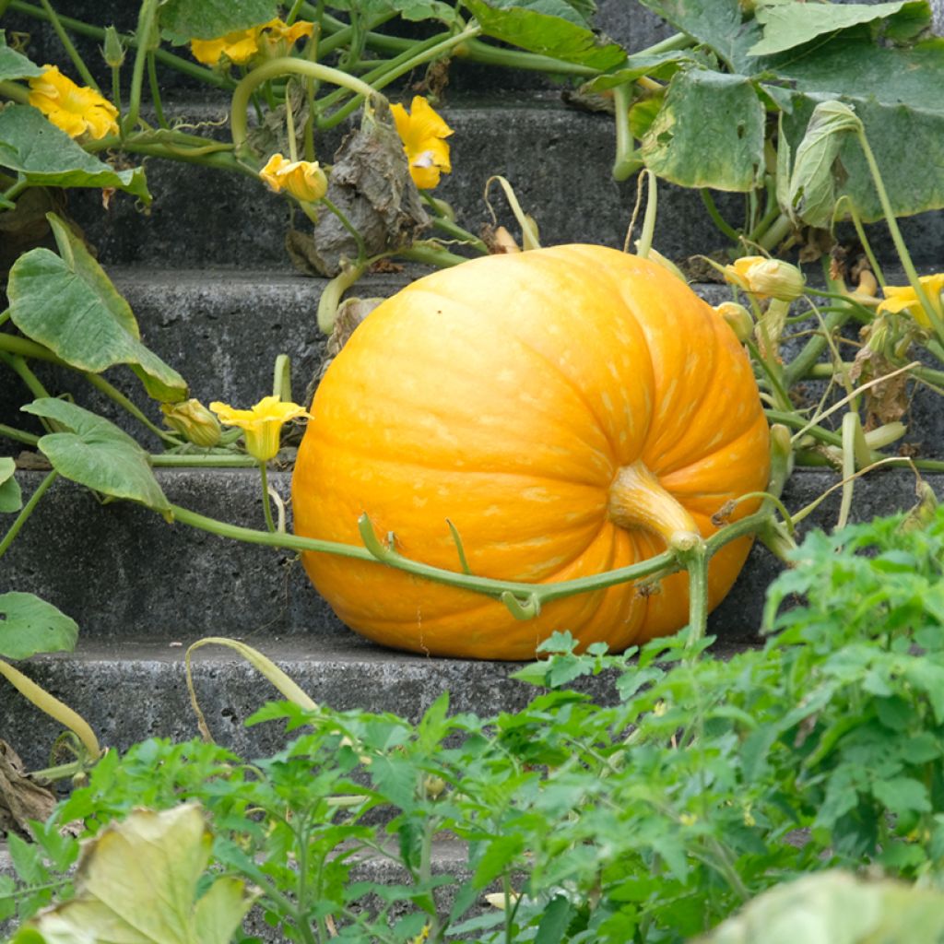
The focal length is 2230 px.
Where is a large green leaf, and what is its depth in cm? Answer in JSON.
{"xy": [83, 313], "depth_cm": 201.8}
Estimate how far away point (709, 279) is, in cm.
240.2
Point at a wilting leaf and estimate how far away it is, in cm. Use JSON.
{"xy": [97, 455], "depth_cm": 190.7}
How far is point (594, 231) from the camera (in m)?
2.510
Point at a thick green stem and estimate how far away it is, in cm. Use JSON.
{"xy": [286, 69], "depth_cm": 226.1}
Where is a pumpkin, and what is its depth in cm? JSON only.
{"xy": [531, 449], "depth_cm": 187.9}
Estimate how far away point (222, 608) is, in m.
2.116
